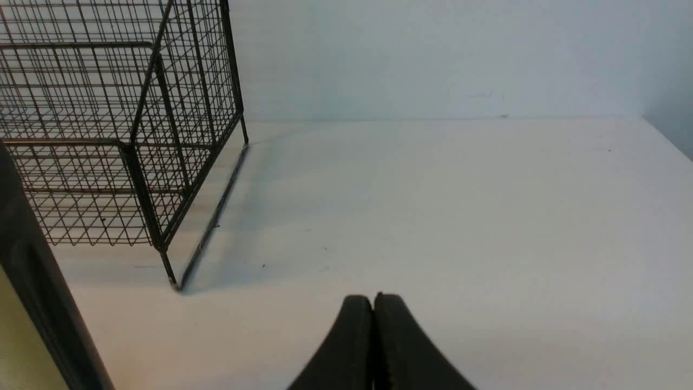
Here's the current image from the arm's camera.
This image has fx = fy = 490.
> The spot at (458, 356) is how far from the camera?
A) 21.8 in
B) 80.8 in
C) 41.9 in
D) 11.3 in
D
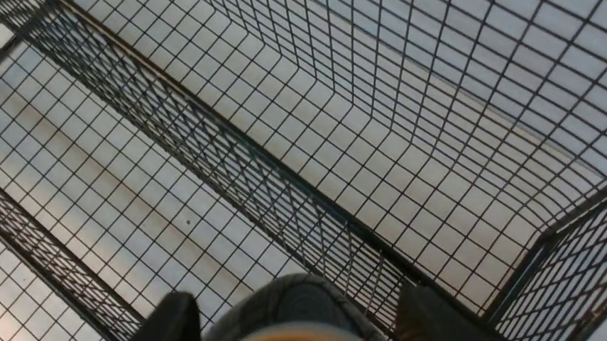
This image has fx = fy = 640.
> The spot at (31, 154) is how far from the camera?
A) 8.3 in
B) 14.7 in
B
